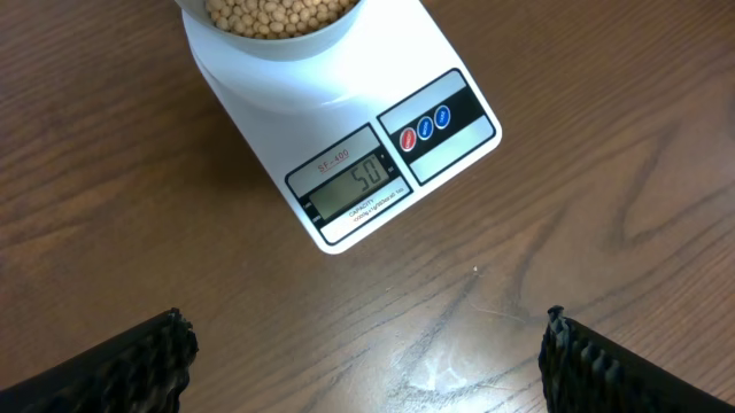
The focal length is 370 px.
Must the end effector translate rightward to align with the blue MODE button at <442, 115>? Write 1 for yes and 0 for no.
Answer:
1
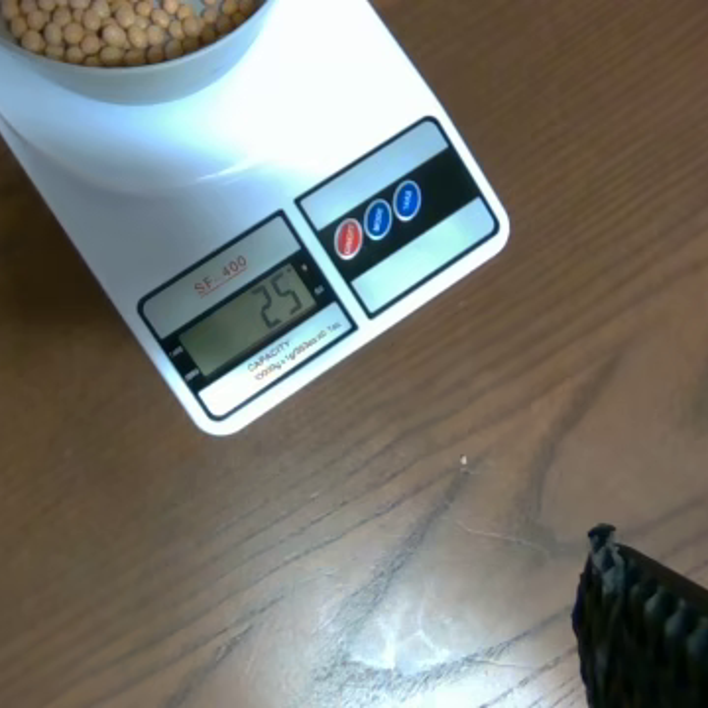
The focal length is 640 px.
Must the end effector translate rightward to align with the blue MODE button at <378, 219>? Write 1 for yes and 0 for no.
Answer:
1
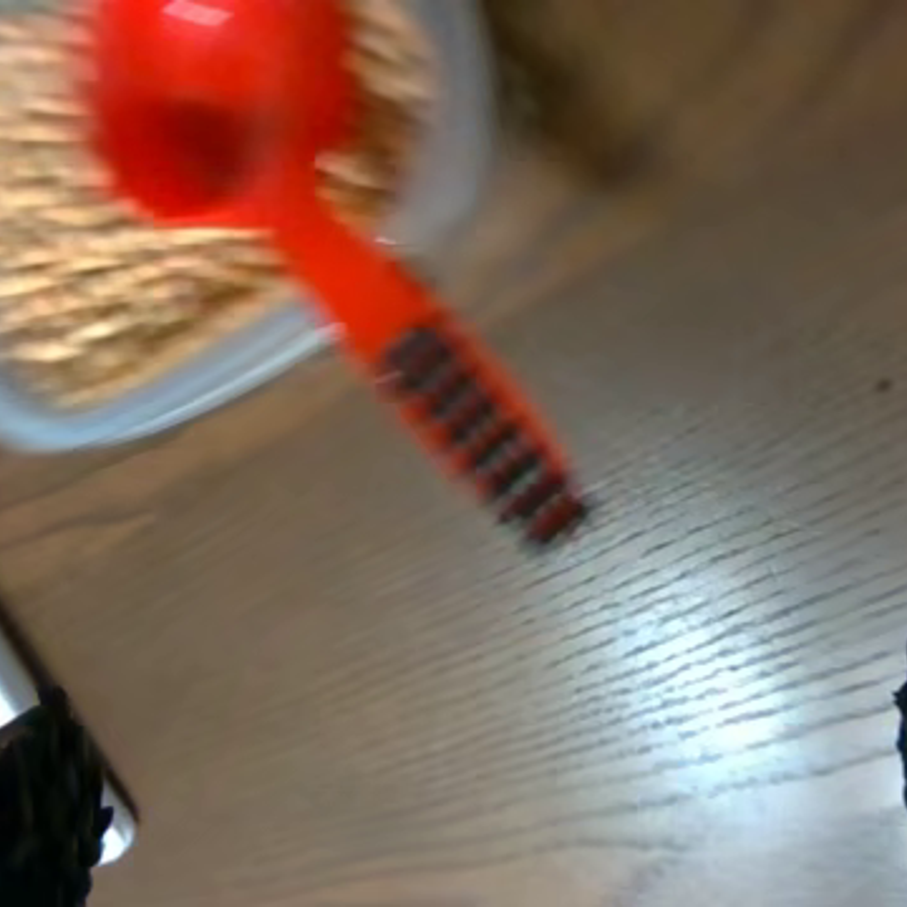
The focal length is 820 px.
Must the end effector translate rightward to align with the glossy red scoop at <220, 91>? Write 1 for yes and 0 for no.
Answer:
0
